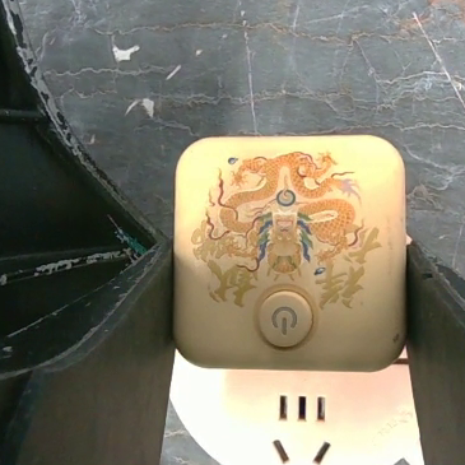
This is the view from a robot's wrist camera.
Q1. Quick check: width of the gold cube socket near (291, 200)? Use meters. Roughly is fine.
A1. 0.05 m

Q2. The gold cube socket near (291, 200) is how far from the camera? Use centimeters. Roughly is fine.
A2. 13 cm

